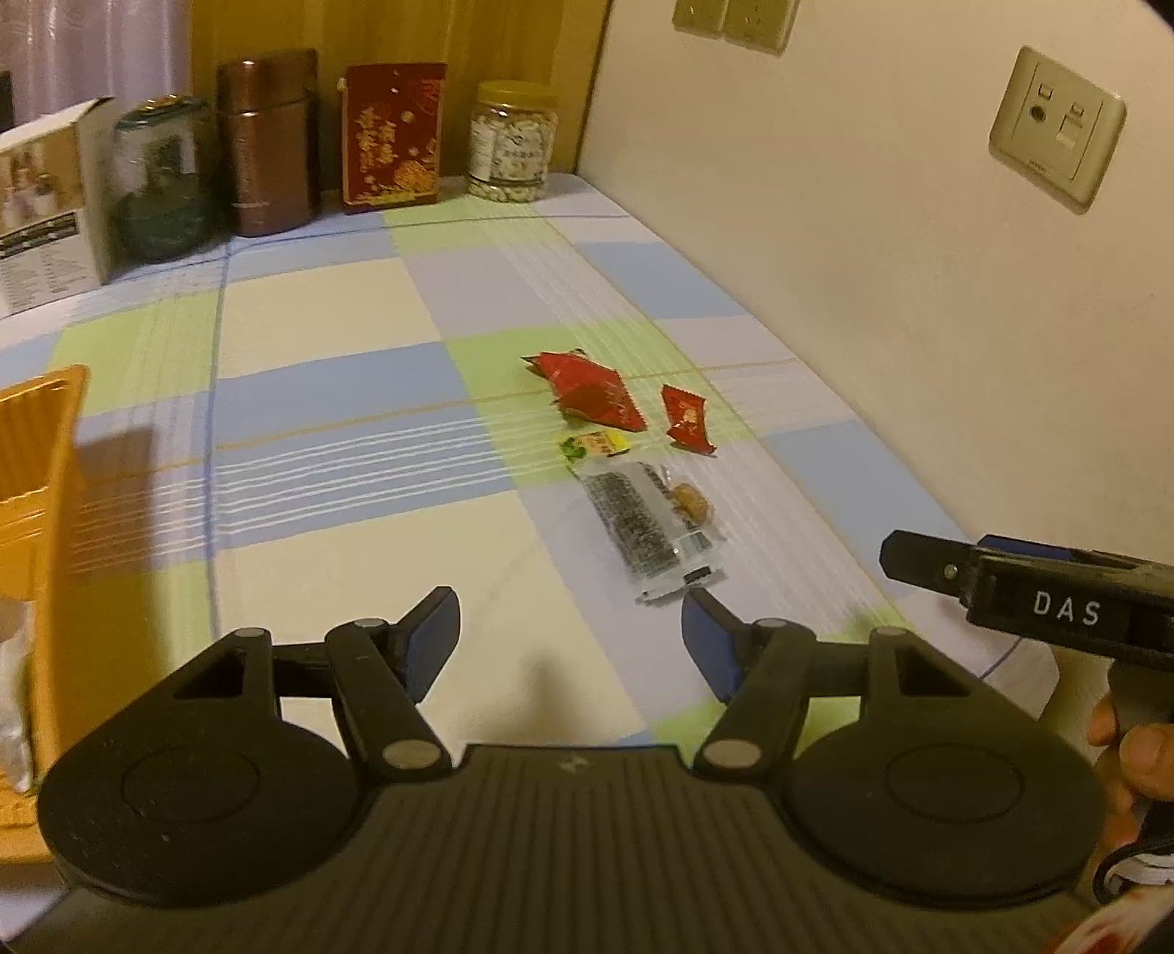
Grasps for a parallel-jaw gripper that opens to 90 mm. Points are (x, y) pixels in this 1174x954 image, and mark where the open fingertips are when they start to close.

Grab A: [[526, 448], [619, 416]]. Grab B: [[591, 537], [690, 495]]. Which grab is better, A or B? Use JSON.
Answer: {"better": "B", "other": "misses"}

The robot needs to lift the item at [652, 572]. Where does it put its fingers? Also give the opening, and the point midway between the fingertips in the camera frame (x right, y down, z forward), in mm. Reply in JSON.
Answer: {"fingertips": [[557, 508], [676, 471]], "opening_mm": 80, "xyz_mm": [28, 14, 309]}

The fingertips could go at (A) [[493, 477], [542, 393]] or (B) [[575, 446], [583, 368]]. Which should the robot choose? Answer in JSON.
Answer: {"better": "B", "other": "finger_hits_object"}

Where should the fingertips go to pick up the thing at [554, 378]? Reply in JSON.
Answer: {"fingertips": [[525, 368], [634, 434]]}

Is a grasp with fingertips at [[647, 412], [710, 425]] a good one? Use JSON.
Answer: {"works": true}

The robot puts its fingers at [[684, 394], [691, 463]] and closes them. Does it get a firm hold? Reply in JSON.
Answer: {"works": true}

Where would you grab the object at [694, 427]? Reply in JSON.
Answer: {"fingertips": [[650, 421], [714, 429]]}

